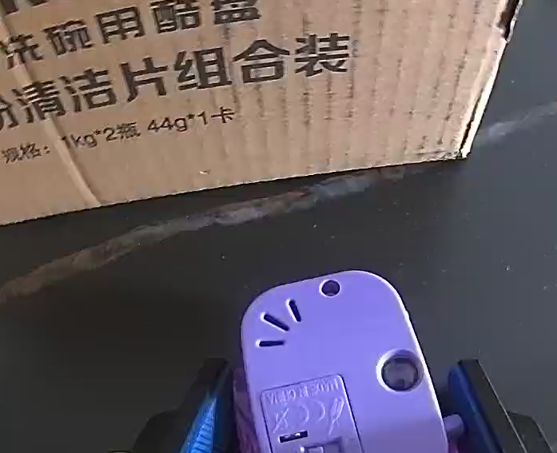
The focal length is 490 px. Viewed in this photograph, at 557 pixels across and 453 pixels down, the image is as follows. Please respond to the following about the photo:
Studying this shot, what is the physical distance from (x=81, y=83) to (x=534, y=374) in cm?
14.7

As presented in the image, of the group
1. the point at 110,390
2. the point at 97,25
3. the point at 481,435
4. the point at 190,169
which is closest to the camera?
the point at 481,435

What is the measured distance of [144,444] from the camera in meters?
0.09

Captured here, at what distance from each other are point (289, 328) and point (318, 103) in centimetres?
6.5

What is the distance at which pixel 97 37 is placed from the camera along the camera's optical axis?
0.354 ft

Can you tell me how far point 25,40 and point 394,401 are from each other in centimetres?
11.9

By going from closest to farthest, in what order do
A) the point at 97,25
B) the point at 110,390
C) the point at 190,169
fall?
the point at 97,25 < the point at 110,390 < the point at 190,169

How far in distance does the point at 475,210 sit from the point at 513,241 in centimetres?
1.7

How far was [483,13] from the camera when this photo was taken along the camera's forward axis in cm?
11.2

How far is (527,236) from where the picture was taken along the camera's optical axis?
0.15m

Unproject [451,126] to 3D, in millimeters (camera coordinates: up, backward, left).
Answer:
(33, -150, -55)

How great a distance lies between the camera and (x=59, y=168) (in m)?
0.14

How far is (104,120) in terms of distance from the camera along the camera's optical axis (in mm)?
131

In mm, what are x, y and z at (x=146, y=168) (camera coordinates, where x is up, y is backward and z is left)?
(18, -152, 42)

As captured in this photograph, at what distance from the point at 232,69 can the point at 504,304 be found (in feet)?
0.34

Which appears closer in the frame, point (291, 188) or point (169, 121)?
point (169, 121)

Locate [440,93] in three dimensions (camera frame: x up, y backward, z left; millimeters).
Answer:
(40, -137, -47)

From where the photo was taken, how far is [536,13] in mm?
228

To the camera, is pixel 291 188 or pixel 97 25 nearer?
pixel 97 25

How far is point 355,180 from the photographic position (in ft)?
0.55

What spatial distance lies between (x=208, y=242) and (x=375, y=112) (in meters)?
0.07

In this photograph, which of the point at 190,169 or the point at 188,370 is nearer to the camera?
the point at 188,370

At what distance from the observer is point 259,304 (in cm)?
11.4
